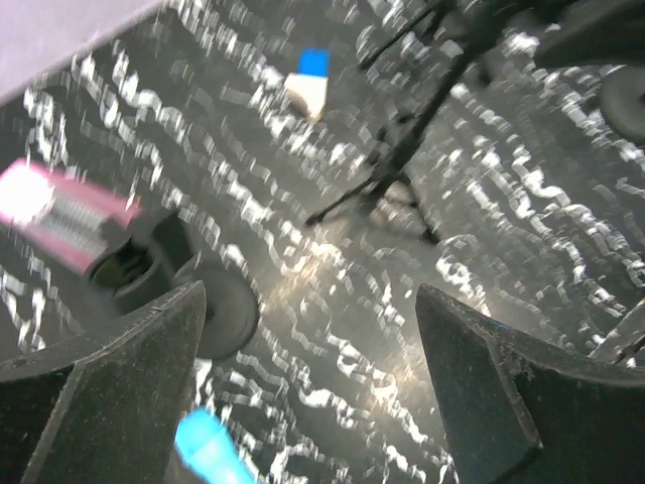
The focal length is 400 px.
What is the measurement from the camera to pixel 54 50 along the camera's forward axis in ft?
1.61

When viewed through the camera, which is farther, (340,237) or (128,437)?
(340,237)

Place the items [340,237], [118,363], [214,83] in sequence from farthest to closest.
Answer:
[214,83] → [340,237] → [118,363]

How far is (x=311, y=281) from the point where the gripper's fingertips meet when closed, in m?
0.32

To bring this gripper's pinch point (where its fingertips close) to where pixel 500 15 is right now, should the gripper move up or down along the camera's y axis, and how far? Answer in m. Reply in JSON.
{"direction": "up", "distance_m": 0.138}

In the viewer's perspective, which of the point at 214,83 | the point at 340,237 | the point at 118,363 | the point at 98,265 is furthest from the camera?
the point at 214,83

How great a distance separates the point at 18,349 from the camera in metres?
0.43

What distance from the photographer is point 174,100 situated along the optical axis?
1.649ft

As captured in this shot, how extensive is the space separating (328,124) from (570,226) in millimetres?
337

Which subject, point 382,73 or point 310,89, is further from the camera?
point 382,73

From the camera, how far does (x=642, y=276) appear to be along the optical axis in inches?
19.38

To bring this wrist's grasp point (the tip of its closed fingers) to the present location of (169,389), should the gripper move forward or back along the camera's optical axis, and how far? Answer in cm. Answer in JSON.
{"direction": "back", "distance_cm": 3.4}

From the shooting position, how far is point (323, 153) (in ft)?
1.64

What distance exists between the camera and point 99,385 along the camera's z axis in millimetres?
78

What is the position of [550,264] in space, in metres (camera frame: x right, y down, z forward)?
(0.294, 0.024, 0.488)

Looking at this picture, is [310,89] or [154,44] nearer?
[310,89]

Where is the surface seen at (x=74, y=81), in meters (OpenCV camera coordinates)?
(-0.309, -0.210, 0.500)

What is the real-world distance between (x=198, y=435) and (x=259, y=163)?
0.31 m

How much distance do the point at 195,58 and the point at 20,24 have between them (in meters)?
0.19

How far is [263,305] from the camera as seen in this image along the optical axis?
0.46 meters

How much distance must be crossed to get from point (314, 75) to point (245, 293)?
0.914 ft

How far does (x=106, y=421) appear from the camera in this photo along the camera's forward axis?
8.0cm

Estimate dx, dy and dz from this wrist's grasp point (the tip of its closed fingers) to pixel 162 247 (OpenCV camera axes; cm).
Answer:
(-9.4, -1.7, 9.8)

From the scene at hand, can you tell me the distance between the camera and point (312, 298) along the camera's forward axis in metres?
0.46

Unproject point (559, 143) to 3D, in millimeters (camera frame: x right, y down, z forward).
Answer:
(328, -136, 523)

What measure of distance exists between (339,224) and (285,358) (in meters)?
0.17

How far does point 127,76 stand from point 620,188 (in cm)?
66.2
